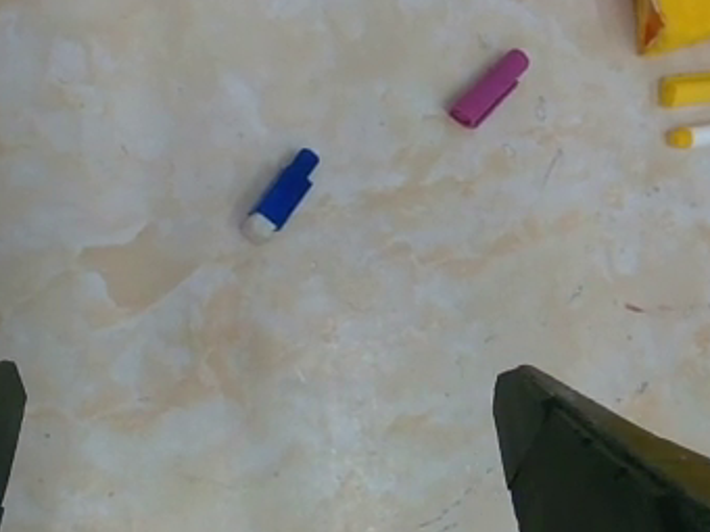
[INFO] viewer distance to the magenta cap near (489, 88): 0.346 m
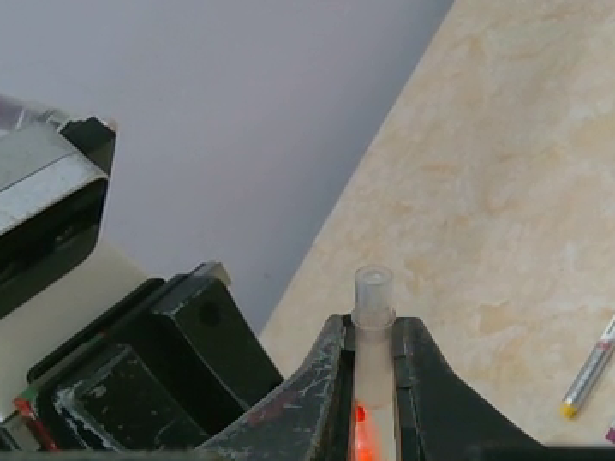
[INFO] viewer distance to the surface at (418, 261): 0.622 m
